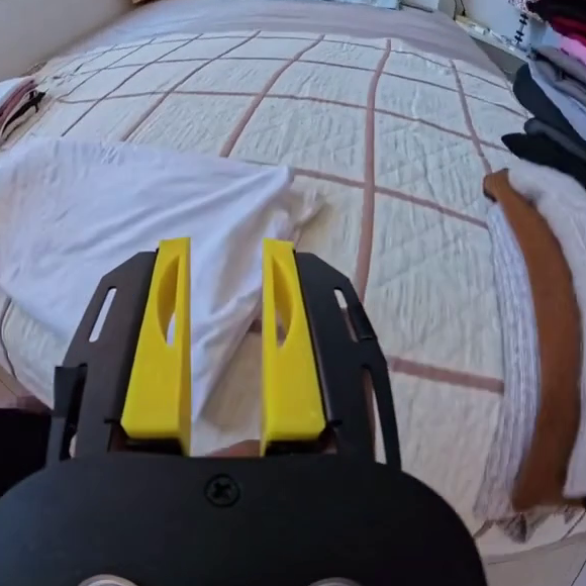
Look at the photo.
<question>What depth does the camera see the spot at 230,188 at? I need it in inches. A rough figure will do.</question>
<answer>Close to 11 inches.</answer>
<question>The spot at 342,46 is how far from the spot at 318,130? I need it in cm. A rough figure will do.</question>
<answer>My estimate is 43 centimetres.</answer>
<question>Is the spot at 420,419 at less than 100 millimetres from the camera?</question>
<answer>no</answer>
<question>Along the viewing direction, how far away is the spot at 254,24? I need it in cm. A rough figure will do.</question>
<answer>It's 64 centimetres away.</answer>
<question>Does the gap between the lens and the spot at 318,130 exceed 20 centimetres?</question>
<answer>yes</answer>
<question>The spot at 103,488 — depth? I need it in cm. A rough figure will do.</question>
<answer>About 4 centimetres.</answer>
